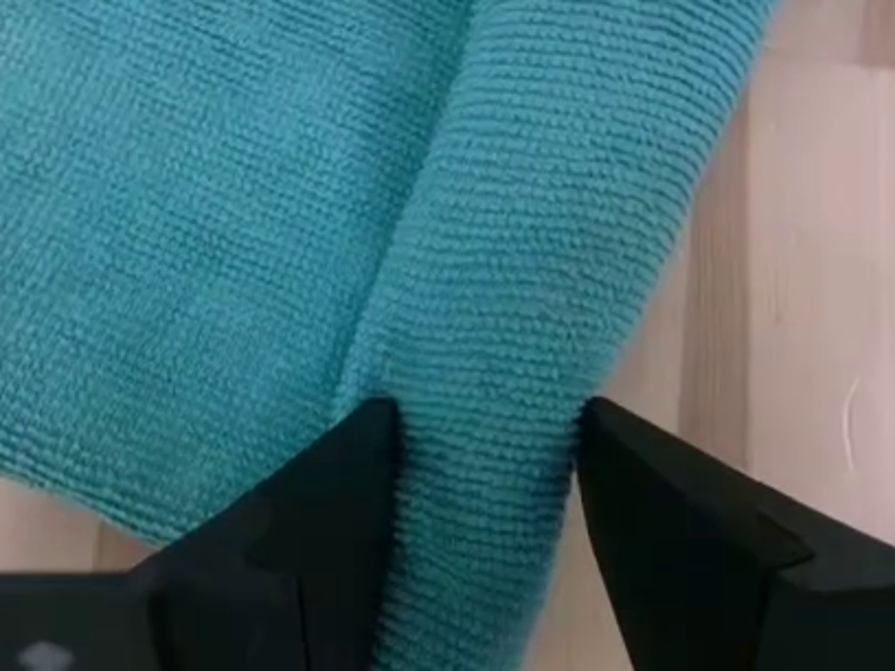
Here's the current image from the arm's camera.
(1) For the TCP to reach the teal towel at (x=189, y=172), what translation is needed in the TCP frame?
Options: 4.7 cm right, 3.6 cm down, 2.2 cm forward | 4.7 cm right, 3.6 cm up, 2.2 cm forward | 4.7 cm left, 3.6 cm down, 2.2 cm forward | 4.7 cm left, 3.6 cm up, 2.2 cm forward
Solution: 4.7 cm left, 3.6 cm up, 2.2 cm forward
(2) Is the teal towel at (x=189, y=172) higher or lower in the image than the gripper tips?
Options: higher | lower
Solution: higher
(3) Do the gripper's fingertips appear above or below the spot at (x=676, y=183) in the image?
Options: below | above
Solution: below
